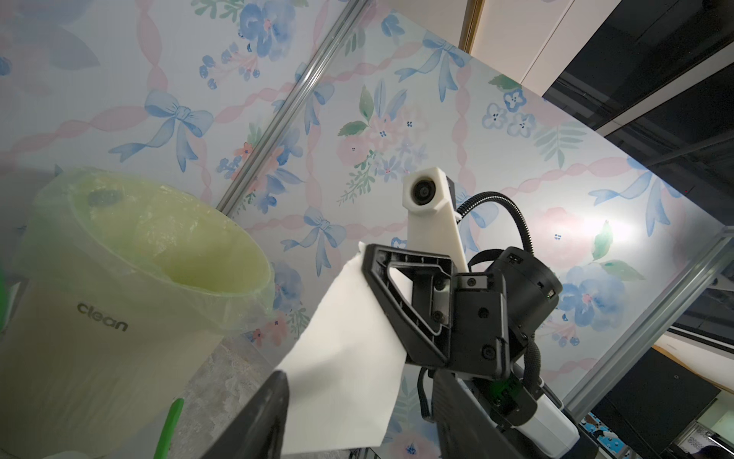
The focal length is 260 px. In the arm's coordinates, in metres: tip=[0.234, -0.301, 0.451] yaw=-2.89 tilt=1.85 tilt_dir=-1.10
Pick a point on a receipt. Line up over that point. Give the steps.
Receipt: pixel (349, 349)
Going straight down, the gripper lands at: (320, 434)
Gap right in the picture: about -0.005 m (measured in the arm's xy plane; from this camera angle, the point appears right of the landing spot)
Gap up in the picture: about 0.018 m
Picture right, in the arm's axes = (cos(yaw), sin(yaw)) = (cos(-2.89), sin(-2.89)) = (-0.969, -0.249)
Picture up, in the arm's axes = (-sin(yaw), cos(yaw)) = (0.249, -0.969)
Move = gap right * picture right + gap up * picture up = -0.005 * (-0.969, -0.249) + 0.018 * (0.249, -0.969) = (0.009, -0.016) m
Goal = tip + move = (0.234, -0.301) + (0.009, -0.016) = (0.243, -0.317) m
Distance to move = sqrt(0.009^2 + (-0.016)^2) = 0.018 m
Lined up before moving (within 0.02 m)? 0.018 < 0.02, so yes
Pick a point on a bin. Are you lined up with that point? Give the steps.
Bin: pixel (119, 286)
Going straight down, the gripper lands at: (320, 434)
Gap right in the picture: about -0.185 m
Gap up in the picture: about 0.160 m
Picture right, in the arm's axes = (cos(yaw), sin(yaw)) = (cos(-2.89), sin(-2.89)) = (-0.969, -0.249)
Picture up, in the arm's axes = (-sin(yaw), cos(yaw)) = (0.249, -0.969)
Move = gap right * picture right + gap up * picture up = -0.185 * (-0.969, -0.249) + 0.160 * (0.249, -0.969) = (0.219, -0.109) m
Goal = tip + move = (0.234, -0.301) + (0.219, -0.109) = (0.453, -0.410) m
Distance to move = sqrt(0.219^2 + (-0.109)^2) = 0.245 m
Lined up (within 0.02 m)? 0.245 >= 0.02, so no
